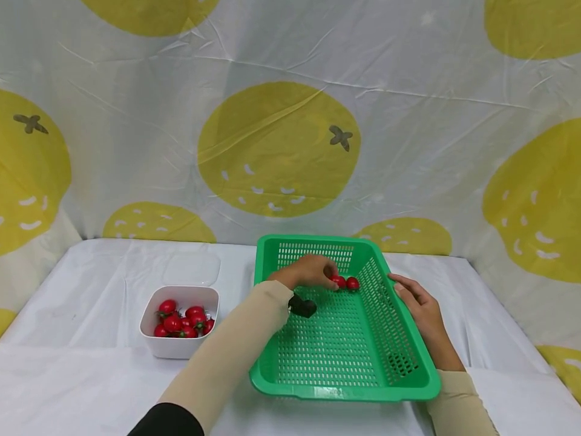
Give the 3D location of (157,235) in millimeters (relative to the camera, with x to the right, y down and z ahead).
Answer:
(-345, 50, 707)

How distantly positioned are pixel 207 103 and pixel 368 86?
28.5cm

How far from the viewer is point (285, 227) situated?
2.311ft

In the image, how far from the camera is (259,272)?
54.6 centimetres

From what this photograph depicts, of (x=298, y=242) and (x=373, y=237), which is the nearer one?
(x=298, y=242)

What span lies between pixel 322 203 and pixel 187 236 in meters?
0.353

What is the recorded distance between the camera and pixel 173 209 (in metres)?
0.651

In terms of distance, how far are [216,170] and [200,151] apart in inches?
2.31

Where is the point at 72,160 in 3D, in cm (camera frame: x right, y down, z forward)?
(-45.3, -13.3, 55.5)

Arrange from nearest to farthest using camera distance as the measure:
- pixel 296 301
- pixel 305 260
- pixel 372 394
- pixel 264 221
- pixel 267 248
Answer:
pixel 372 394
pixel 296 301
pixel 305 260
pixel 267 248
pixel 264 221

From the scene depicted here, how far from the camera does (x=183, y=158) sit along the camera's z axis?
56.0cm

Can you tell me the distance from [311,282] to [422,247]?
0.398m

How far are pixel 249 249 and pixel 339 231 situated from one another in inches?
9.22

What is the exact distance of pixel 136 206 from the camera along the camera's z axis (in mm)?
639

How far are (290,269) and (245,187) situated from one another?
24.7cm

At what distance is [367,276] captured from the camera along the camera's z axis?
0.619 m

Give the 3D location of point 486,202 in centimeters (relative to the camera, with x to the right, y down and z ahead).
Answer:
(43.2, -3.9, 66.4)

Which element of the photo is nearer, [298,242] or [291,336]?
[291,336]

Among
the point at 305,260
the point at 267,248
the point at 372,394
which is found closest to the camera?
the point at 372,394

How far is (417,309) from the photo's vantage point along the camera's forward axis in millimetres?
498

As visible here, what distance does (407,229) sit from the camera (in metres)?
0.721

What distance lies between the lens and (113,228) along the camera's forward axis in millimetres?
681

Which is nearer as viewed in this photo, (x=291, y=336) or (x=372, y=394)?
(x=372, y=394)
